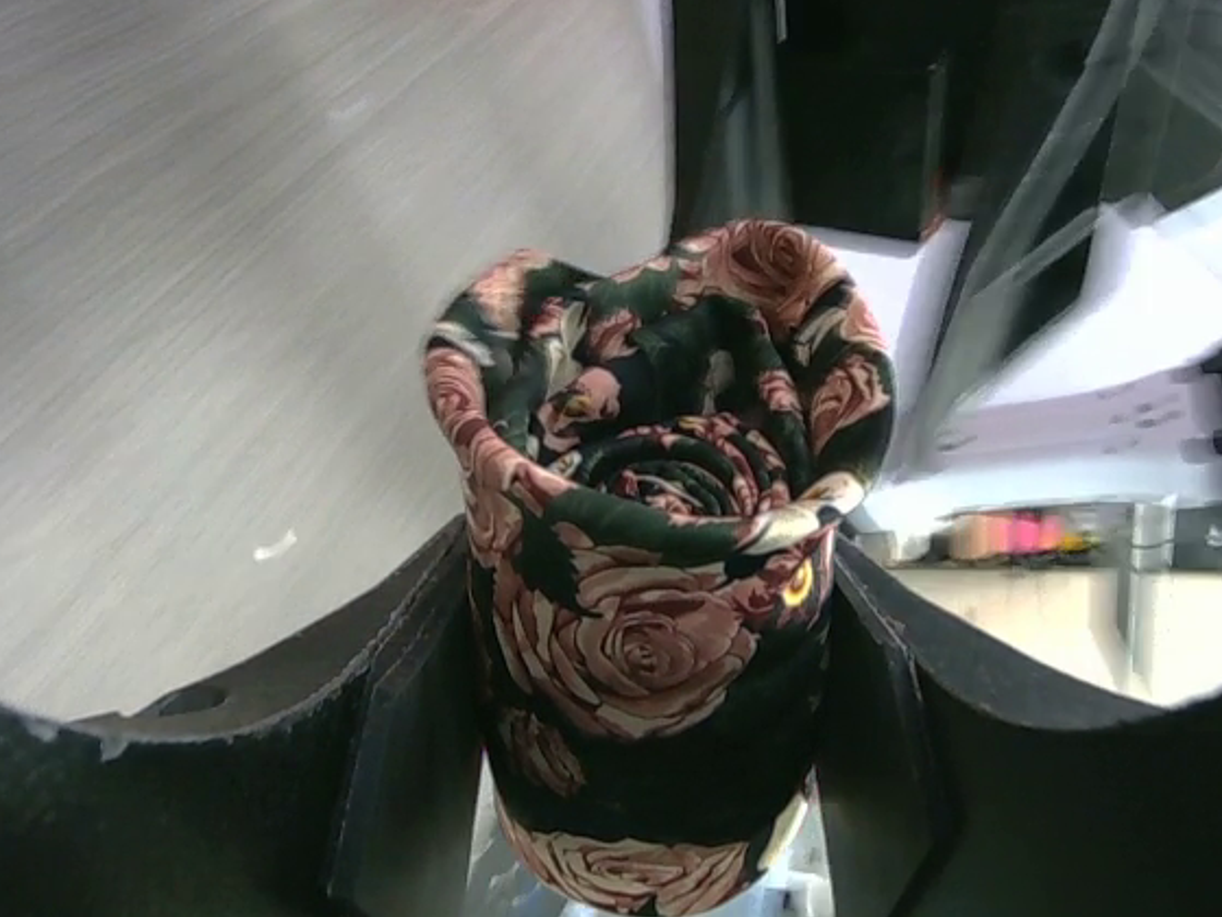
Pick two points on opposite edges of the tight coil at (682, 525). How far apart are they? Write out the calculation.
Real size ≈ 8.9 cm
Edge pixels: (640, 265), (743, 889)
Size in the image = √((743 - 640)² + (889 - 265)²) = 632 px
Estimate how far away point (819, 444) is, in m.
0.11
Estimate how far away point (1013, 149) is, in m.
0.16
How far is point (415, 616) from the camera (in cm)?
9.4
